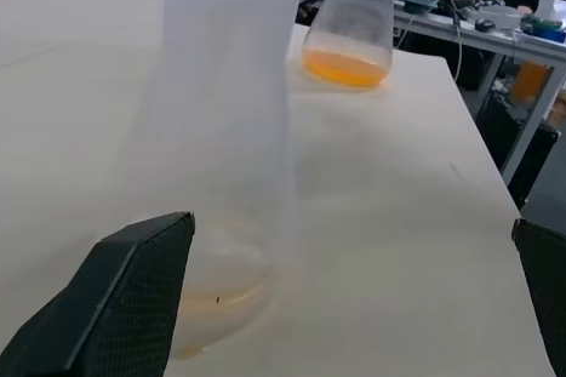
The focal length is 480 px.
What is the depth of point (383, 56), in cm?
52.9
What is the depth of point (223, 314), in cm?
21.7
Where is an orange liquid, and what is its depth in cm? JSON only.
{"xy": [336, 67], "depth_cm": 53.3}
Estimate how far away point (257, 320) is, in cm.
21.9
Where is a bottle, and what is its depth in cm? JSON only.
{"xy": [349, 41], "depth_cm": 51.3}
